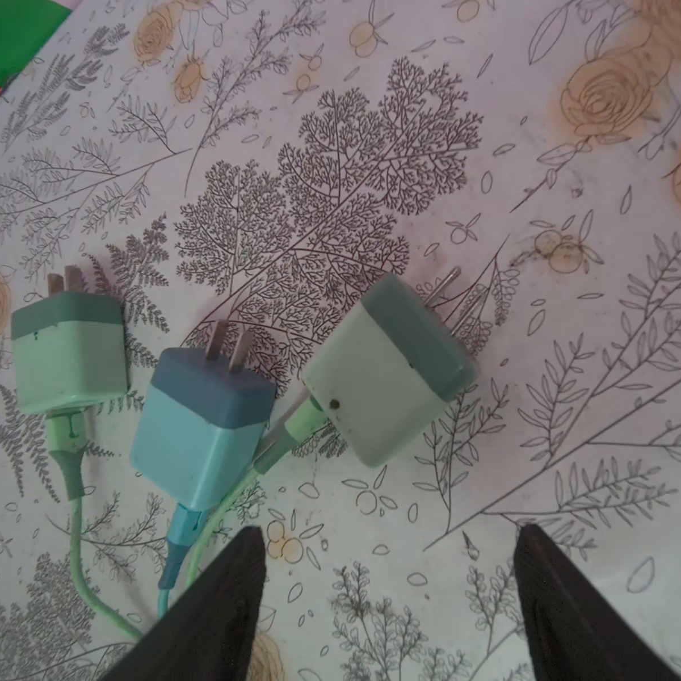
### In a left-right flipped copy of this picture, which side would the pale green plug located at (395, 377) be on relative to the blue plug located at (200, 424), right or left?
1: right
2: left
2

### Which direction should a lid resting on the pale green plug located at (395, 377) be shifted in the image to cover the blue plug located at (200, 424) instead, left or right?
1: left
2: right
1

